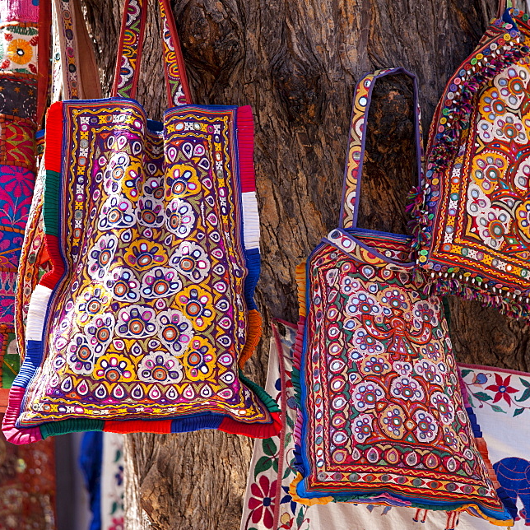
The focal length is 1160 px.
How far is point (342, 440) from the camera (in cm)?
175.0
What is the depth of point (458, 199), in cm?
179.2
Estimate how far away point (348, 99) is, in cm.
190.5
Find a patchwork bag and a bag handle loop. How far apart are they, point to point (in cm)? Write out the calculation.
Patchwork bag: at (378, 371), depth ~ 177.4 cm
Bag handle loop: at (361, 142), depth ~ 186.1 cm
Offset across the image ~ 36.2 cm
Depth offset = 186.1 - 177.4 = 8.7 cm
Total distance = sqrt(offset across the image**2 + depth offset**2) = sqrt(36.2**2 + 8.7**2) = 37.2 cm
